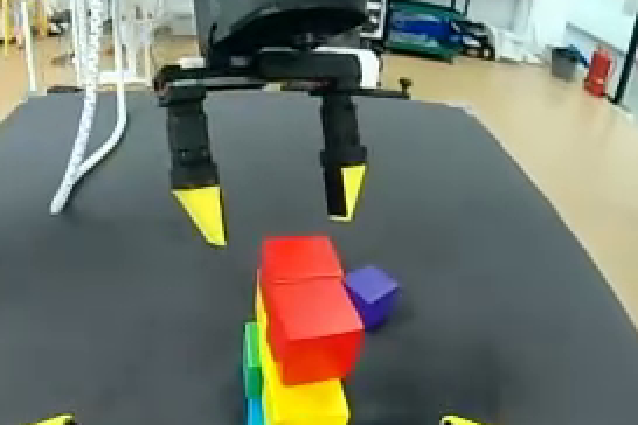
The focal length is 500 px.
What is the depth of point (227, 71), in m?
0.279
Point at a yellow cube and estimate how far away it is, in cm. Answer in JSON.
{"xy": [304, 414], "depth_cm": 19.1}
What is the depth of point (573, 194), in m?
2.106
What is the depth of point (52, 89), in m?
2.669
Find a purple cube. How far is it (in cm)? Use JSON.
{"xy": [372, 290], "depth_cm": 33.5}
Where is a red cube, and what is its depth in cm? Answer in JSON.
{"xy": [316, 332], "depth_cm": 18.5}
